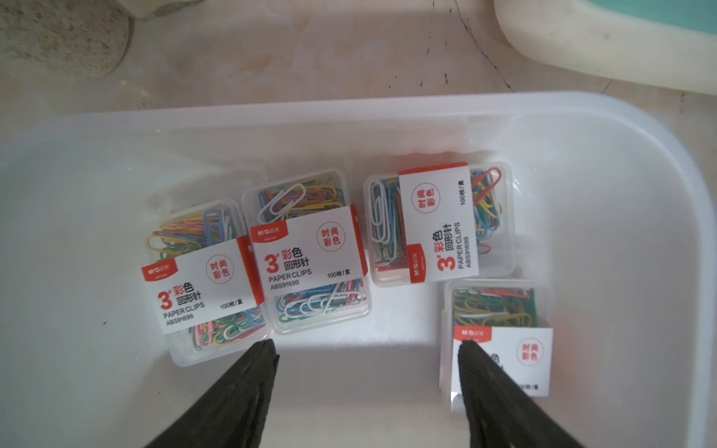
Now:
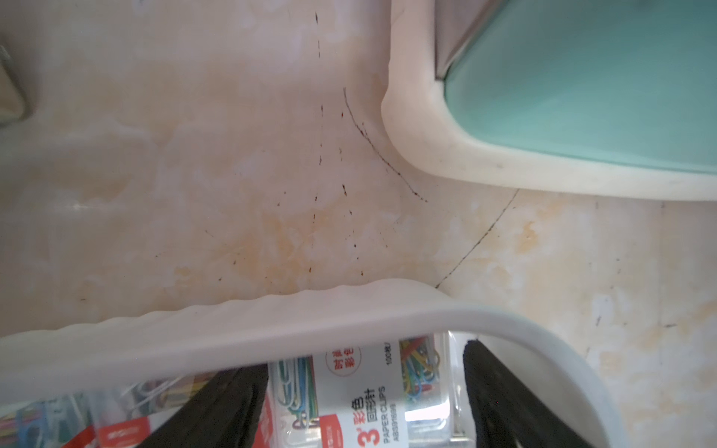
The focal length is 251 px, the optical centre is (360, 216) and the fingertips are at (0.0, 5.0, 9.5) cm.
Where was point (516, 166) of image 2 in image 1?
[623, 36]
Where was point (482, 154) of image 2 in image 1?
[594, 19]
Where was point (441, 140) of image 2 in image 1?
[556, 9]
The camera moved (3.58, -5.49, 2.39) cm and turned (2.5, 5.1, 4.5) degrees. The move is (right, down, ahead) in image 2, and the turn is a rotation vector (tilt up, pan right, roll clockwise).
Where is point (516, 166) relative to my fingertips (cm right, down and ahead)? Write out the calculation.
In image 1: (623, 36)
Lens distortion: small
Without the rotation = (623, 36) rotated by (-2.5, -5.1, -4.5) degrees = (561, 48)
Shift in y = 48 - 166 = -118 px
Pixels from centre = 48 - 216 = -168 px
Depth = (focal length × move down - pixels from centre × move ahead) / shift = (251 × (-5.49) - (-168) × 2.39) / (-118) = (-1377.99 - (-401.52)) / (-118) = -976.47 / (-118) = 8.3 cm
Right of the camera ≈ 5.2 cm
Down from the camera ≈ -1.5 cm
Offset = (right, down, depth) - fingertips = (5.2, -1.5, 8.3) - (0.0, 5.0, 9.5) = (5.2, -6.5, -1.2) cm
Between the fingers? no
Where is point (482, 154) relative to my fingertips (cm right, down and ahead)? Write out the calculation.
In image 1: (594, 19)
Lens distortion: small
Without the rotation = (594, 19) rotated by (-2.5, -5.1, -4.5) degrees = (535, 34)
Shift in y = 34 - 154 = -120 px
Pixels from centre = 34 - 216 = -182 px
Depth = (focal length × move down - pixels from centre × move ahead) / shift = (251 × (-5.49) - (-182) × 2.39) / (-120) = (-1377.99 - (-434.98)) / (-120) = -943.01 / (-120) = 7.9 cm
Right of the camera = (x - centre x) × depth / focal length = (482 - 360) × 7.9 / 251 = 3.8 cm
Down from the camera = (y - centre y) × depth / focal length = (154 - 216) × 7.9 / 251 = -2.0 cm
Offset = (right, down, depth) - fingertips = (3.8, -2.0, 7.9) - (0.0, 5.0, 9.5) = (3.8, -7.0, -1.6) cm
Between the fingers? no
